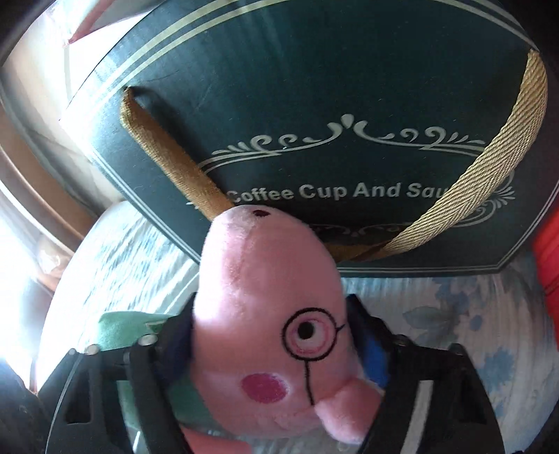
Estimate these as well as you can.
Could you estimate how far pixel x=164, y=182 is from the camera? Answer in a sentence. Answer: Its depth is about 3.8 inches.
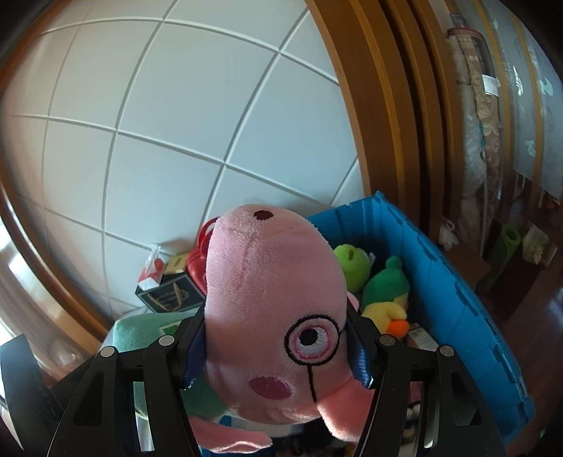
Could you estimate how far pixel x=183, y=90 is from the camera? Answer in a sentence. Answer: Its depth is about 20.1 inches.
